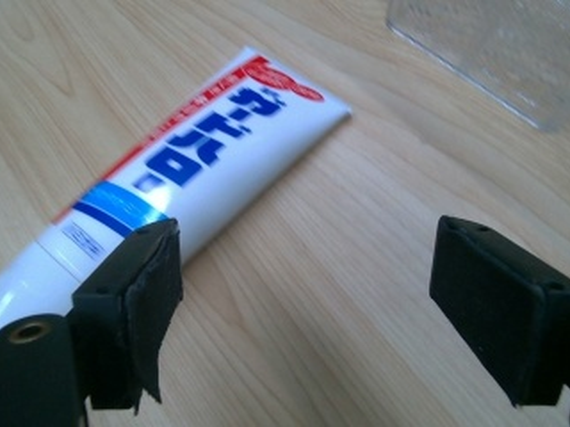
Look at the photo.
[request] Tell me whether the toothpaste tube located at [191, 168] is closer to the camera than the point at [325, 68]. Answer yes or no.
[reply] yes
[request] Give the depth of the point at [239, 128] relative to the camera.
[reply] 16.3 centimeters
[request] Depth estimate for the point at [510, 109], please.
[reply] 18.2 centimeters
